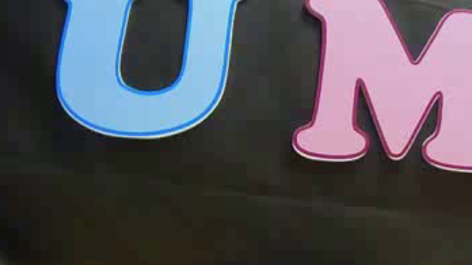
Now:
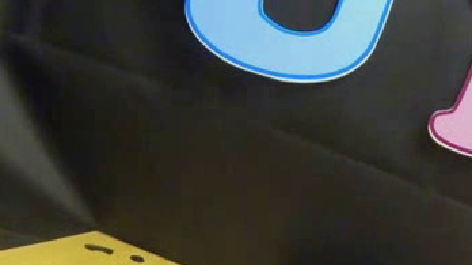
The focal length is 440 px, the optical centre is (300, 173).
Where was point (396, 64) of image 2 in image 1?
[251, 95]
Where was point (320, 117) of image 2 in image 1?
[196, 162]
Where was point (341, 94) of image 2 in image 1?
[207, 137]
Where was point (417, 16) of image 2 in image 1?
[259, 46]
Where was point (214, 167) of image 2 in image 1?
[121, 227]
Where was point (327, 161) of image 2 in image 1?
[215, 198]
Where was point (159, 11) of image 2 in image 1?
[39, 101]
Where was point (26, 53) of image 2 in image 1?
out of view
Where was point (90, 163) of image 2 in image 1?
[20, 246]
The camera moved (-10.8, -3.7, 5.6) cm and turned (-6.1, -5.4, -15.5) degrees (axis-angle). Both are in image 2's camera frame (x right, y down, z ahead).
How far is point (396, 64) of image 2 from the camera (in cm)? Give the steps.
Same point in image 1: (251, 95)
Lens distortion: too large to triangulate
Depth by eye ≈ 62.5 cm
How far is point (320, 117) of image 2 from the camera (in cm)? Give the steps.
Same point in image 1: (196, 162)
Lens distortion: too large to triangulate
Depth by eye ≈ 63.7 cm
